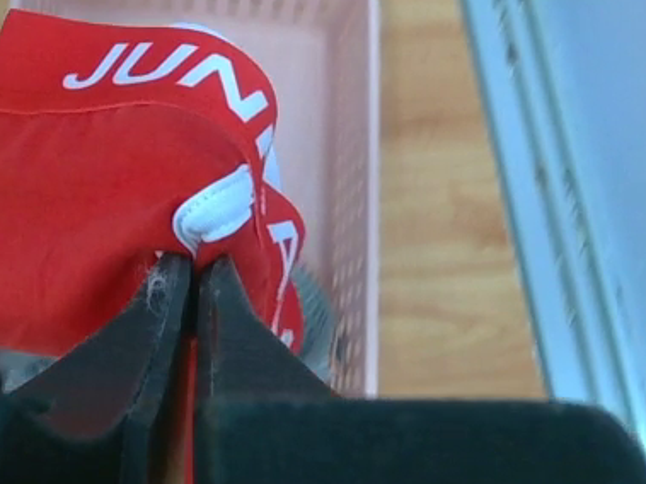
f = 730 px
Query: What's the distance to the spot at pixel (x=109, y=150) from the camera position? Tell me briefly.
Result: It's roughly 14.6 centimetres from the lens.
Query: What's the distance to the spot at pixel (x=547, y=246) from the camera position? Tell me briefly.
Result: It's roughly 52.2 centimetres from the lens.
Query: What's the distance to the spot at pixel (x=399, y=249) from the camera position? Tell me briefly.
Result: It's roughly 47.8 centimetres from the lens.
